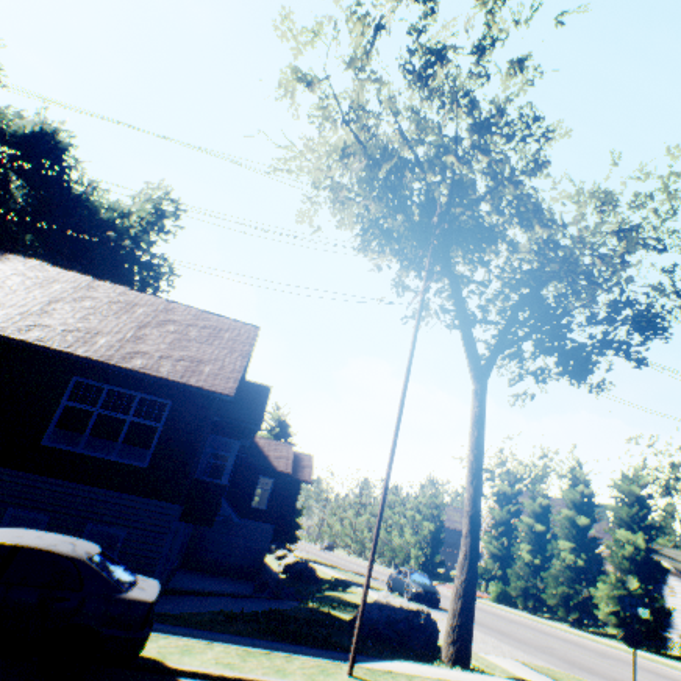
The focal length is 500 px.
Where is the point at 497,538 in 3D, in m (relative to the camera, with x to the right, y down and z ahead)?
(15.02, 18.60, 46.50)

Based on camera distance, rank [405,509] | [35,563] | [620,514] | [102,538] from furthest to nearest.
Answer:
[405,509] > [102,538] > [620,514] > [35,563]

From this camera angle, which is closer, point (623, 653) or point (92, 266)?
point (623, 653)

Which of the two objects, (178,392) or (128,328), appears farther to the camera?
(128,328)

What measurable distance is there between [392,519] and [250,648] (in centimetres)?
7154

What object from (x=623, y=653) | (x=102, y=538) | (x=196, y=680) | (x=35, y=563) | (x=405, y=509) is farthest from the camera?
(x=405, y=509)

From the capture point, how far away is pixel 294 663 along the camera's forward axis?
414 inches

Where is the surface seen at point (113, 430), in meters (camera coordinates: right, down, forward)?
(-13.28, 5.27, 31.82)

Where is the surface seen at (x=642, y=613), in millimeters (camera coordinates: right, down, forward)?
(7701, 6906, 12138)

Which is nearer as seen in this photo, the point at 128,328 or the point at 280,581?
the point at 128,328

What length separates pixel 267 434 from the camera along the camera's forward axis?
54.9 m

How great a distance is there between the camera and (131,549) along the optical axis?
1505 cm

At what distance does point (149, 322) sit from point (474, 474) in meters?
13.1

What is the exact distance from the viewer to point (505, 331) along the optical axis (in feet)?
59.1

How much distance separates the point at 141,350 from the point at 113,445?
24.6 meters

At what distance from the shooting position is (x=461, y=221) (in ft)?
69.2

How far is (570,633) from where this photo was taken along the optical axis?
2891cm

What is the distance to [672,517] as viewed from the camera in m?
50.5

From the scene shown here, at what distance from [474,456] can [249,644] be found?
8.18 m

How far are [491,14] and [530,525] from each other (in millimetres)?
39204

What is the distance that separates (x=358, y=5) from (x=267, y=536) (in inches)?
1208

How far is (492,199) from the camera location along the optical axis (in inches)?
677

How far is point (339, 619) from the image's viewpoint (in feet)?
59.0
